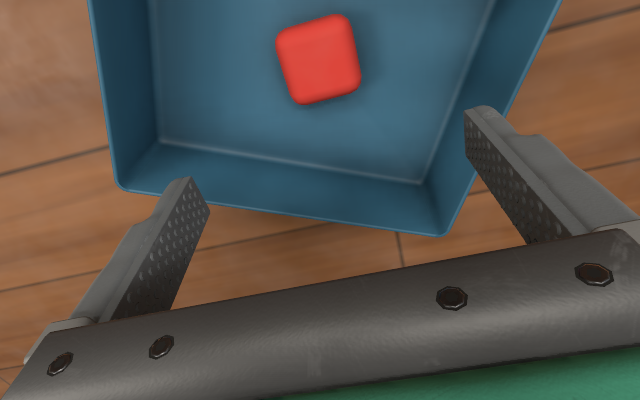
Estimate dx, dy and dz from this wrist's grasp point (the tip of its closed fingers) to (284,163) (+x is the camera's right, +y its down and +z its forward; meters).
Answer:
(-0.031, -0.015, 0.141)

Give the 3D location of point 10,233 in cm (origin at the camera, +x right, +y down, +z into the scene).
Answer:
(-28.8, 3.1, 34.2)

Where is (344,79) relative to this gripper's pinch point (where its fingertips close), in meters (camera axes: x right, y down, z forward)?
(0.013, -0.063, 0.084)

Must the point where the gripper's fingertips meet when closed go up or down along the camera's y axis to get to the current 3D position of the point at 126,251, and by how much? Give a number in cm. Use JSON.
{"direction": "down", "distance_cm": 3.1}

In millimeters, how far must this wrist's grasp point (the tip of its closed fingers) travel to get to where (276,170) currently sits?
136

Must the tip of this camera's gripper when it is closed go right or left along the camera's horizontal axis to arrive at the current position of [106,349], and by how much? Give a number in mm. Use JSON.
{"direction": "left", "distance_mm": 42}

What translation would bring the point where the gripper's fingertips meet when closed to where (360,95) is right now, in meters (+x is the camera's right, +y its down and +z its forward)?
(0.027, -0.061, 0.112)

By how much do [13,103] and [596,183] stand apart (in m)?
0.353

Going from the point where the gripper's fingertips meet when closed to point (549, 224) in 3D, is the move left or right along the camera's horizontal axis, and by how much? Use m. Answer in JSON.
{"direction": "right", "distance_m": 0.052}

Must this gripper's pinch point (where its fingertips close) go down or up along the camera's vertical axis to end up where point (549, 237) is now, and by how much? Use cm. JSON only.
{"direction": "down", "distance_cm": 2.3}

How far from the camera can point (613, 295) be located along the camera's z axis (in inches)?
2.02

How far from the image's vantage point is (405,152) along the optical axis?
0.950 ft

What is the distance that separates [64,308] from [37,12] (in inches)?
12.03

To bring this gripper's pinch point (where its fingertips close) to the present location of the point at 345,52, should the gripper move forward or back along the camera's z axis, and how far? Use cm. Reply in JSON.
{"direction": "forward", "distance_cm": 7.5}

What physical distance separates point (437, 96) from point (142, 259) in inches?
8.87

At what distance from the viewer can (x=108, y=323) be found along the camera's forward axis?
0.074 metres

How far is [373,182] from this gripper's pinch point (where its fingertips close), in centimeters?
14.9

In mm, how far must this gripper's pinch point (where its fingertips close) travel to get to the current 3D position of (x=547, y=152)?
79

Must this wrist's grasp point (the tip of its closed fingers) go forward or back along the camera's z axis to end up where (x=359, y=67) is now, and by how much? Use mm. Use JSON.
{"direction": "forward", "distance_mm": 88}

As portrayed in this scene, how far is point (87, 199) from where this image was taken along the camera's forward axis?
1.052ft
